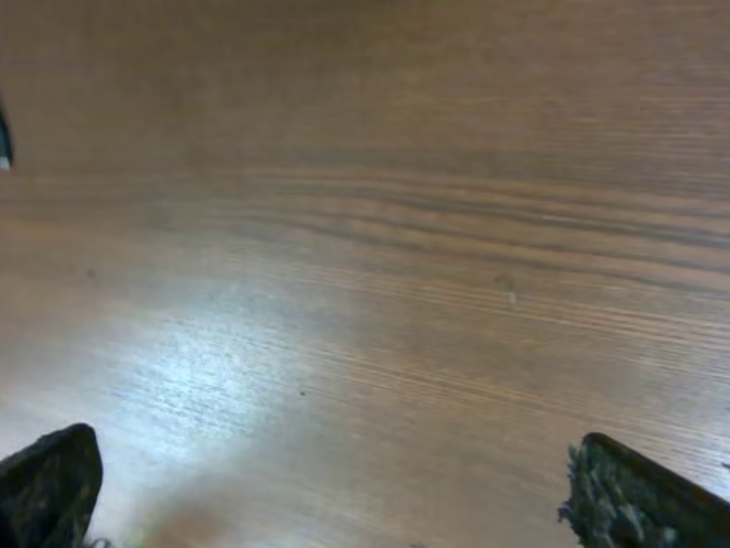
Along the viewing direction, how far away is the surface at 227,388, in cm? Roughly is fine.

32cm

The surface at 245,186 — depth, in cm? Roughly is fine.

28cm

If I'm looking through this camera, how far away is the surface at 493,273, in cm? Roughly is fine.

23cm

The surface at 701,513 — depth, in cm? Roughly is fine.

7cm

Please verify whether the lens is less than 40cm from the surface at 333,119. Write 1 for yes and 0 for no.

1

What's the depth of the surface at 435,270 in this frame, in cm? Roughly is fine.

24cm

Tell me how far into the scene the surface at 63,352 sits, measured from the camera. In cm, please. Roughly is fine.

38cm

